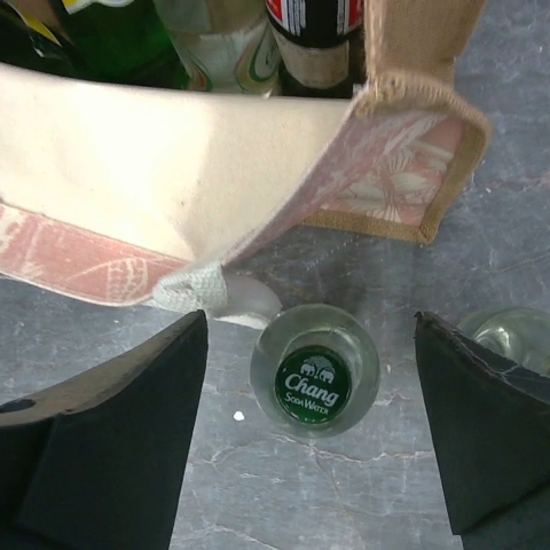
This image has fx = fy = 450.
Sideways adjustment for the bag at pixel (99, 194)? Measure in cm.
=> Left 9.1 cm.
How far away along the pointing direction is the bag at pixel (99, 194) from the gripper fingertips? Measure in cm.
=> Roughly 6.7 cm.
